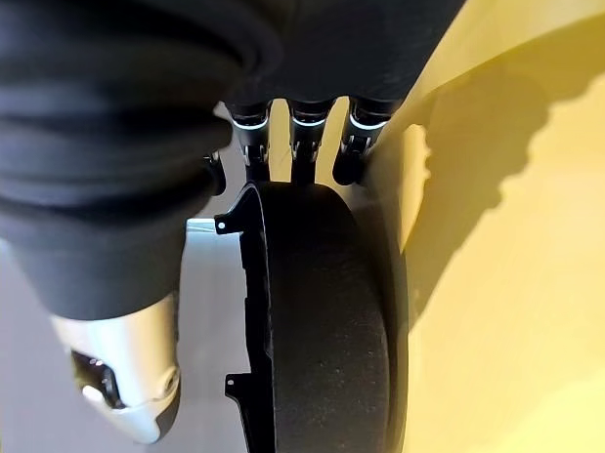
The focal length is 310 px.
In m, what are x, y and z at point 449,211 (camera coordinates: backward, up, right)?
(-0.114, 0.005, 0.053)

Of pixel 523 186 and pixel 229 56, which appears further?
pixel 523 186

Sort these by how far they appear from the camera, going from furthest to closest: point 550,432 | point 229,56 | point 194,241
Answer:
1. point 194,241
2. point 550,432
3. point 229,56

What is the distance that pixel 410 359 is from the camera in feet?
0.395

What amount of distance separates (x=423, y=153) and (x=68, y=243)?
0.114m

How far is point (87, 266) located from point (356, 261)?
0.089 metres

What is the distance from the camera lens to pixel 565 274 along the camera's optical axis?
0.099 meters

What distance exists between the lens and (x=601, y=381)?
86 millimetres

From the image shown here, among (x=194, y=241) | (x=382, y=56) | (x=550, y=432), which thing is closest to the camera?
(x=382, y=56)

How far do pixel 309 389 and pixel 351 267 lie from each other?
47mm

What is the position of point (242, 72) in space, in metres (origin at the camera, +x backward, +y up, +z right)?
(-0.069, 0.034, -0.013)

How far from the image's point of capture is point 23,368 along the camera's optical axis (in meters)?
0.636

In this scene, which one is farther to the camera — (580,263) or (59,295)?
(580,263)

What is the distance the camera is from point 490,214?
0.348 feet

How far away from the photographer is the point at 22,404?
0.628m

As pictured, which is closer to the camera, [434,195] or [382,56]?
[382,56]

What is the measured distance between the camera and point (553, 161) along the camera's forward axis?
0.312ft

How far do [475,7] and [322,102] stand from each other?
0.065 metres

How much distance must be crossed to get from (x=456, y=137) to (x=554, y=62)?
0.032 metres

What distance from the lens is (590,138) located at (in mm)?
89

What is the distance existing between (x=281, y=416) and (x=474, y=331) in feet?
0.241

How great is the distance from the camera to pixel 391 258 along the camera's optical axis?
127mm

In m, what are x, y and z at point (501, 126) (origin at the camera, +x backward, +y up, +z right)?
(-0.106, 0.033, 0.065)
